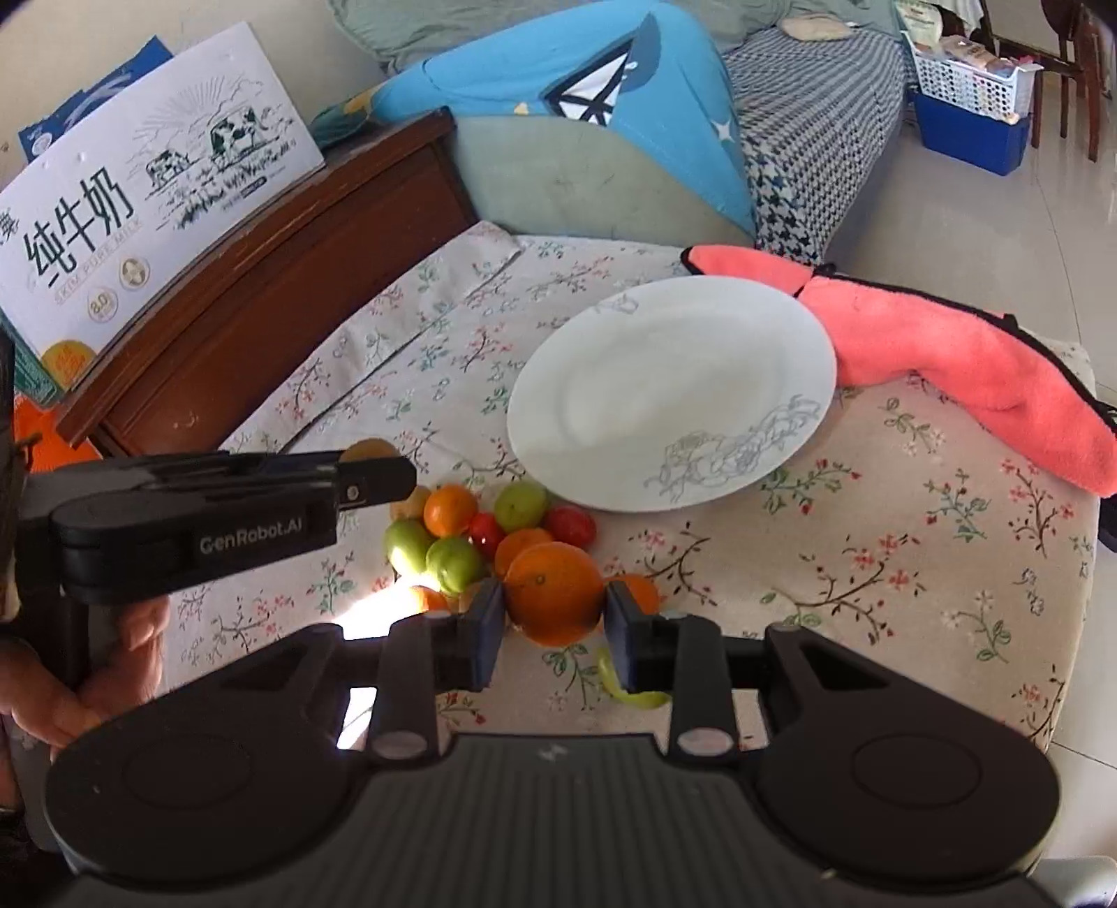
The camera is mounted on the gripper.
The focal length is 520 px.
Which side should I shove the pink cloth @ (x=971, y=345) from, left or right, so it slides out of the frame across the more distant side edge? right
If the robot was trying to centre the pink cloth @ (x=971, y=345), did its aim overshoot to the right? no
